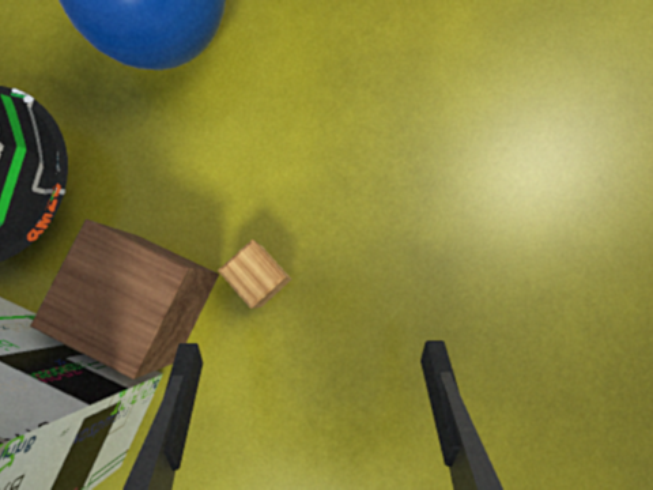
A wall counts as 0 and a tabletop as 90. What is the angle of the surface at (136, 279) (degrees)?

90°

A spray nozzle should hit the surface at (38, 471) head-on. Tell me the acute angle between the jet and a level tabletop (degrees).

0°

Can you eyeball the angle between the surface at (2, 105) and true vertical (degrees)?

43°

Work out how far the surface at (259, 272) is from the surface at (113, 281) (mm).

52mm

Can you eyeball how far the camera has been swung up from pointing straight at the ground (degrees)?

7°

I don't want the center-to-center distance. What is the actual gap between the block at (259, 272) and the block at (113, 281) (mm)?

6mm

